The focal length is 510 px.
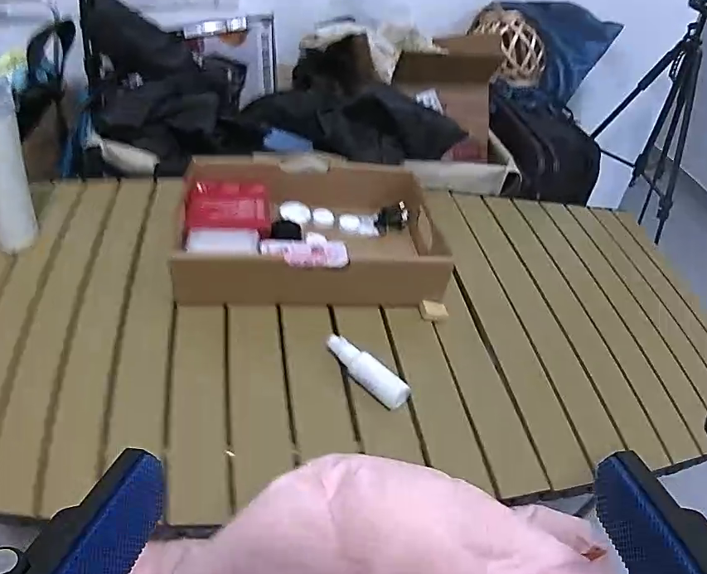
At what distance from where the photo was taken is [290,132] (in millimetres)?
967

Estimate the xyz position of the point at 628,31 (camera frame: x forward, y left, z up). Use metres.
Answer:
(1.181, -0.779, 0.749)

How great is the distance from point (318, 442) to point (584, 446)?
272 millimetres

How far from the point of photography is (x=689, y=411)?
52.1 centimetres

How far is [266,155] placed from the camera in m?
0.882

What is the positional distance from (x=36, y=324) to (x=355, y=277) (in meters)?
0.355

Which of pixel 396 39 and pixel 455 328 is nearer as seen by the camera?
pixel 455 328

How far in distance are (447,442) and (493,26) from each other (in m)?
0.990

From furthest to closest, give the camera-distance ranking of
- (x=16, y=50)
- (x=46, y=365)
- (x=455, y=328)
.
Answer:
(x=16, y=50)
(x=455, y=328)
(x=46, y=365)

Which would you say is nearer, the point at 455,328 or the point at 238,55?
the point at 455,328

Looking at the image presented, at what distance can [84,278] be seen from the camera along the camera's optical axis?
1.765ft

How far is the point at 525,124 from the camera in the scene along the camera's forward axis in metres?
0.909

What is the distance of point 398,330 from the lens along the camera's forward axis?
1.817 ft

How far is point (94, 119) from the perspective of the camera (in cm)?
72.2

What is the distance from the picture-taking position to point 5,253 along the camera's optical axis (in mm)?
545

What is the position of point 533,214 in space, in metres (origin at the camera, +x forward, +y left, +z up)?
(0.804, -0.296, 0.121)

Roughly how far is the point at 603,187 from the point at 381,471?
54.37 inches

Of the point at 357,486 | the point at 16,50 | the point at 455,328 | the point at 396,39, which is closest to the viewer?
the point at 357,486

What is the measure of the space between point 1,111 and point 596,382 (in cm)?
74.1

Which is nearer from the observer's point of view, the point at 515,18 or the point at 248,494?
the point at 248,494

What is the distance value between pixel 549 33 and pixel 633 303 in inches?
27.71

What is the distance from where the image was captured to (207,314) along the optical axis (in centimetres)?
52.7

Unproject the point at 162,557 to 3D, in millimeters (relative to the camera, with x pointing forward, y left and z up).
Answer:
(353, 159, -217)
